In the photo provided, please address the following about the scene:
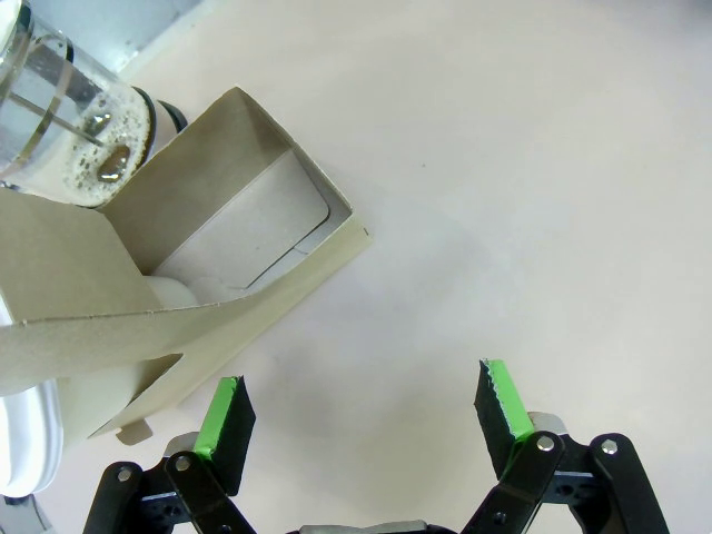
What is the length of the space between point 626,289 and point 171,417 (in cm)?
32.4

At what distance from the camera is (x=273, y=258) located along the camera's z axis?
0.832 ft

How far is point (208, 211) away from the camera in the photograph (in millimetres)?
251

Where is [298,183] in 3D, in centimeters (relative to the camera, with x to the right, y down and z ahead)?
(-3.7, -5.8, 25.5)

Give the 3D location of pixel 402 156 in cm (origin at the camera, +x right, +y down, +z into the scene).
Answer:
(3.0, -7.4, 24.8)

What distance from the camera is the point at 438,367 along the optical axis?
236 mm

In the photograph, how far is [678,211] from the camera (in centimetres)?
22.1

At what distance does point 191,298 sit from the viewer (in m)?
0.257

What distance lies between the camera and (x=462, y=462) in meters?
0.229

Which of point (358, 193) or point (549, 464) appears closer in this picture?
point (549, 464)

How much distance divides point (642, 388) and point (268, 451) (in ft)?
0.840

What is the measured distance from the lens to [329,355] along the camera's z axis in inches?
9.63

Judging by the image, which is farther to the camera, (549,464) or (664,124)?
(664,124)

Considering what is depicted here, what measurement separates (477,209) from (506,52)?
0.122 m

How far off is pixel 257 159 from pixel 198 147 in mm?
52

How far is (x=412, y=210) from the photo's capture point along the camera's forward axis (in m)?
0.245

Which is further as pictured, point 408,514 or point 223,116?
point 408,514
